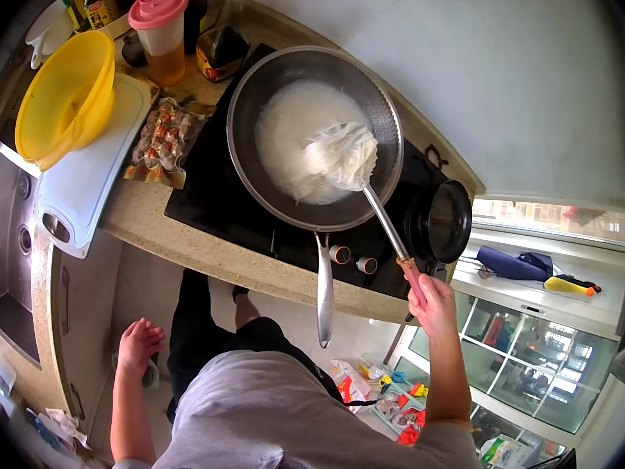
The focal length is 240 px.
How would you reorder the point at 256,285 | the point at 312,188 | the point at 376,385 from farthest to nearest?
the point at 376,385 → the point at 256,285 → the point at 312,188

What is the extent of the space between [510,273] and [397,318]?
109.7 cm

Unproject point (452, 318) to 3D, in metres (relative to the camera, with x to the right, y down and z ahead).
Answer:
(0.238, 0.145, 0.341)

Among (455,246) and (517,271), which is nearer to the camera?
(455,246)

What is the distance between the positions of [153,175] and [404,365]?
2087 mm

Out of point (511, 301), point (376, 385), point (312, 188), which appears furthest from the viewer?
point (376, 385)

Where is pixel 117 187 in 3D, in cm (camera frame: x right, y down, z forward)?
(-38.5, -8.9, 35.0)

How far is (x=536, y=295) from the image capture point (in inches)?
38.41

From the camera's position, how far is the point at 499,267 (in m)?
1.190

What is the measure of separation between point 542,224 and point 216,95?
5.857ft

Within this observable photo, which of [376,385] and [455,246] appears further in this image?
[376,385]

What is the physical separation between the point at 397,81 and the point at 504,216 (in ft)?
4.828

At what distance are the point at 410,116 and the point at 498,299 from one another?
1471mm

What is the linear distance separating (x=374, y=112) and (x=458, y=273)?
1.452m

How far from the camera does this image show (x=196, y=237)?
1.437 feet

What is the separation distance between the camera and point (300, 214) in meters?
0.459

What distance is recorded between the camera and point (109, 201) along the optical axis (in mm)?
341

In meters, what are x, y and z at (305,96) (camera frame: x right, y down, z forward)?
(-0.015, -0.264, 0.408)

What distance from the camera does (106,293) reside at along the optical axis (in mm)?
815

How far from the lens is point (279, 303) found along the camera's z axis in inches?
52.23

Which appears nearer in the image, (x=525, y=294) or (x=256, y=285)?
(x=256, y=285)

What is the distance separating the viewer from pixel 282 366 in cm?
36.8

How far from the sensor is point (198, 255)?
0.444 meters
